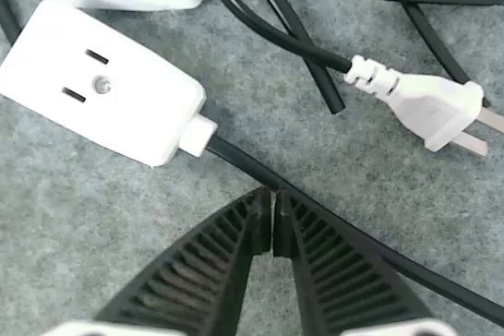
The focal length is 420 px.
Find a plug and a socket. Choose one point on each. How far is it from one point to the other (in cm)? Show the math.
Plug: at (434, 109), depth: about 12.3 cm
Socket: at (102, 93), depth: about 11.3 cm
Gap across the image: about 9.3 cm
Depth gap = 12.3 - 11.3 = 1.0 cm
Straight-line distance = sqrt(gap across the image^2 + depth gap^2) = sqrt(9.3^2 + 1.0^2) = 9.4 cm
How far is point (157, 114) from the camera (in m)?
0.11
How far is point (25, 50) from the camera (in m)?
0.11
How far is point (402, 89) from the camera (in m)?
0.12
